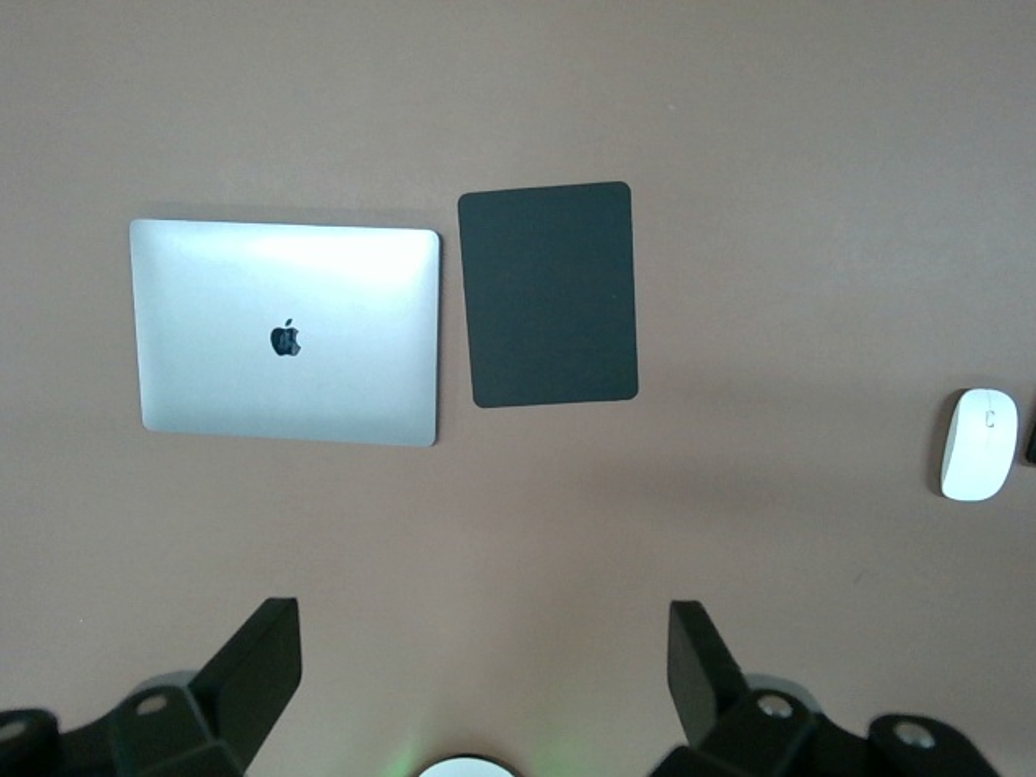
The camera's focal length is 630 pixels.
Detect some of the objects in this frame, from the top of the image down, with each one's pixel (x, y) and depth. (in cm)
black mouse pad: [549, 293]; 61.0 cm
silver laptop: [245, 329]; 62.0 cm
white computer mouse: [981, 437]; 59.5 cm

